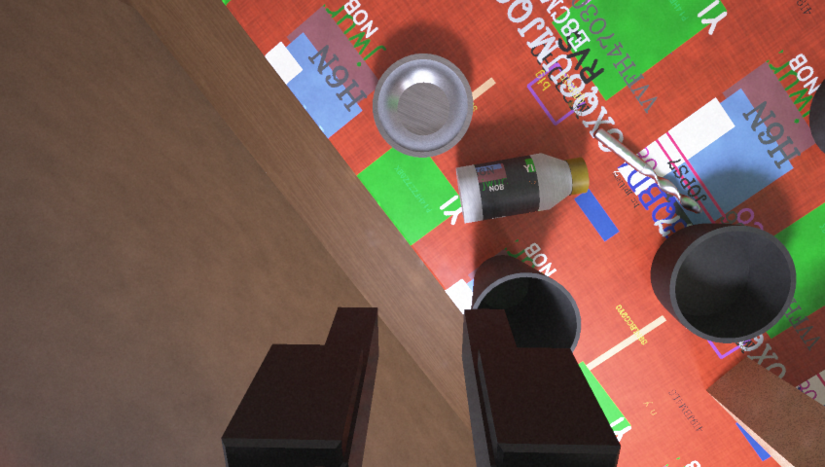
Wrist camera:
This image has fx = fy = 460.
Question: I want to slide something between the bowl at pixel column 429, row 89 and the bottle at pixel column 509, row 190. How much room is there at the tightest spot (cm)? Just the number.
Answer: 1.6

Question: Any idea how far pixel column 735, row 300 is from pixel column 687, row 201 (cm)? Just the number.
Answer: 10.4

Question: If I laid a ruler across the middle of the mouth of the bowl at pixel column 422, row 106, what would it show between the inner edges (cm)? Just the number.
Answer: 7.4

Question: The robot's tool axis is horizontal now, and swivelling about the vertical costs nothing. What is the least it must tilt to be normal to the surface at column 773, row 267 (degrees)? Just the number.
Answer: 5

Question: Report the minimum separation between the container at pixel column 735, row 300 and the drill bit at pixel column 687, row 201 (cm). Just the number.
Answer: 0.9

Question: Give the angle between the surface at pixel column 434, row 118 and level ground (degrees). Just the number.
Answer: 0

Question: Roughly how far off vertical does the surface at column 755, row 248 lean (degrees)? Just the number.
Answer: 7

